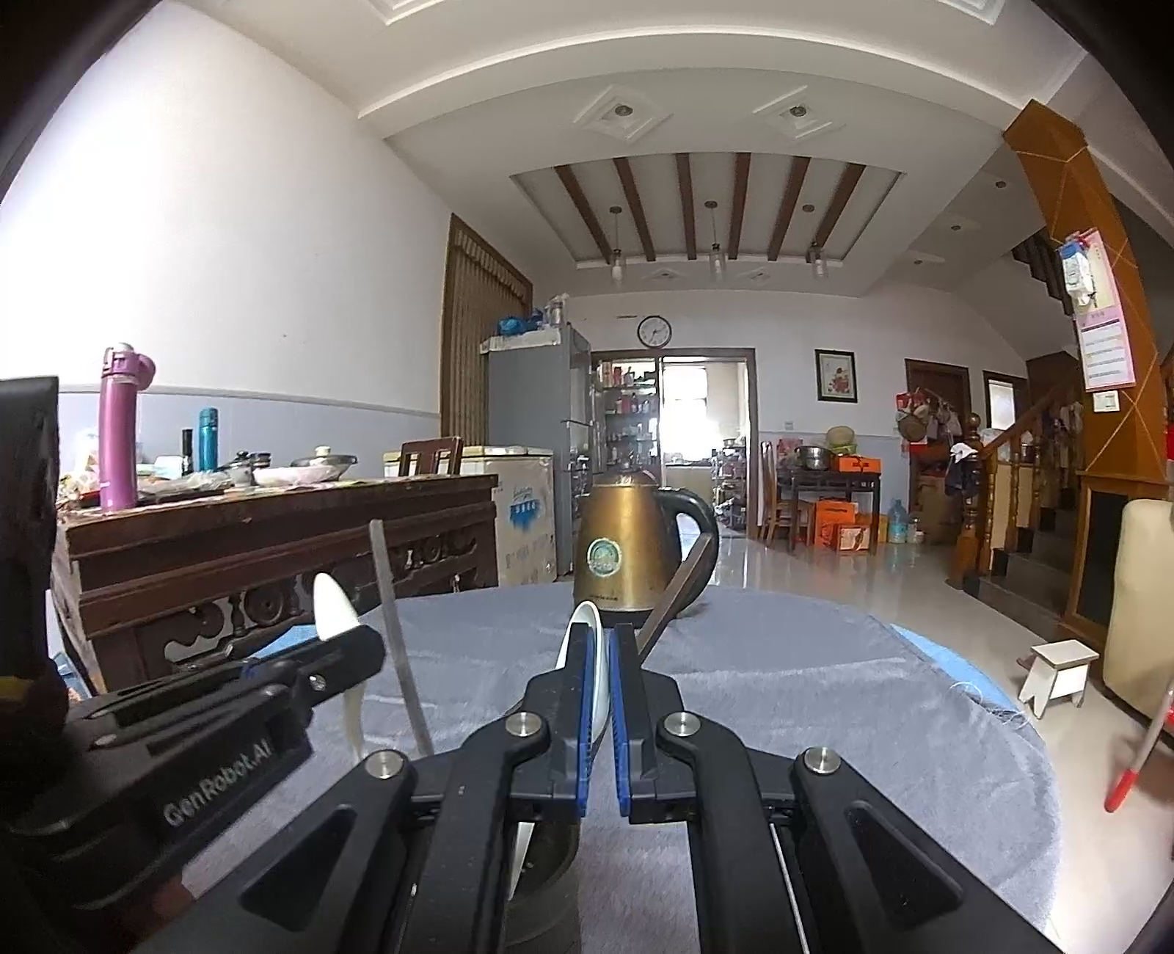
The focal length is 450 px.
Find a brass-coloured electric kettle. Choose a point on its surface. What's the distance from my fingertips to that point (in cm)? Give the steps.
Where the fingertips would meet: at (599, 641), depth ≈ 12.9 cm
Brass-coloured electric kettle: at (629, 544), depth ≈ 59.9 cm
Ahead = object depth − fingertip depth = 59.9 − 12.9 = 47.0 cm
Right of the fingertips ≈ 4.5 cm
Down from the fingertips ≈ 0.0 cm
Distance = √(ahead² + right² + down²) = √(47.0² + 4.5² + 0.0²) = 47.2 cm
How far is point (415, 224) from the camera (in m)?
2.142
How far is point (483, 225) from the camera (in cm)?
287.4
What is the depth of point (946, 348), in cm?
373.0
